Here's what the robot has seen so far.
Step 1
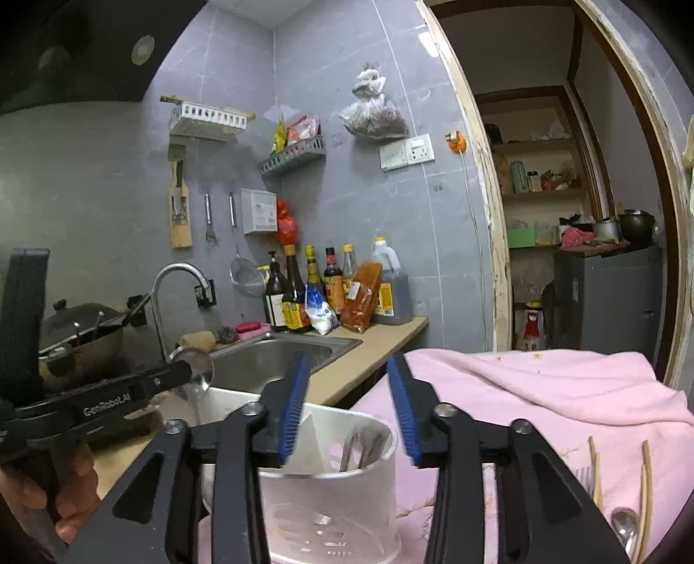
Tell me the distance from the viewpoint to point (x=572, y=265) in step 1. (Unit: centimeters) Approximately 84.9 centimeters.
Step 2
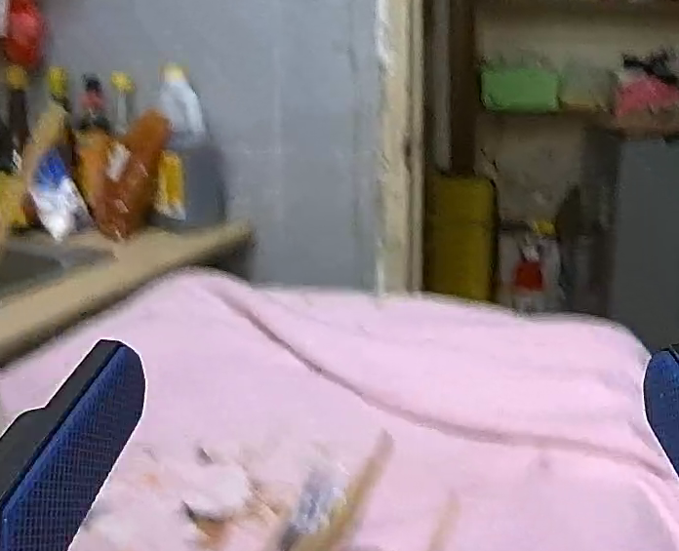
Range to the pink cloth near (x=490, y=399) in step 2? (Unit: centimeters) Approximately 40.5 centimeters.
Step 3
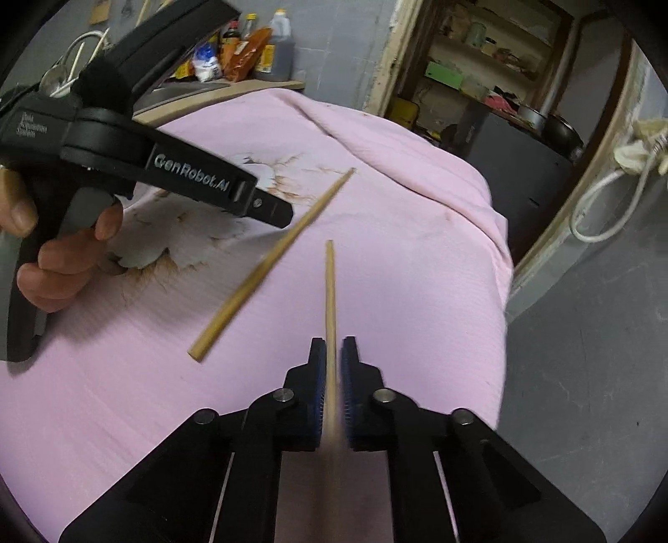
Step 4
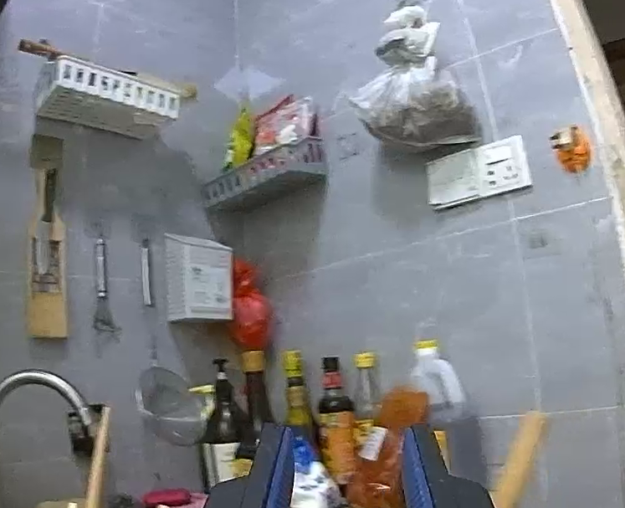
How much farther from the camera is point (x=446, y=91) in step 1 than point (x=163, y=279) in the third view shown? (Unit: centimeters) 47.2 centimeters.
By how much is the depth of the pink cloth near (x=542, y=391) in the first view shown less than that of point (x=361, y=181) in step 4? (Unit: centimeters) 68.9 centimeters.
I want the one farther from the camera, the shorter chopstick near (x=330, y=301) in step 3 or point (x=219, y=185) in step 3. The shorter chopstick near (x=330, y=301) in step 3.
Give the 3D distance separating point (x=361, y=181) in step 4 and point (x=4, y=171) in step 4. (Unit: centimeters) Approximately 63.9 centimeters.
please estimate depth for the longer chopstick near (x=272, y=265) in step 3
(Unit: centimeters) Approximately 16.1 centimeters.
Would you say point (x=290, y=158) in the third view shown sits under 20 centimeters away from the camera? No.
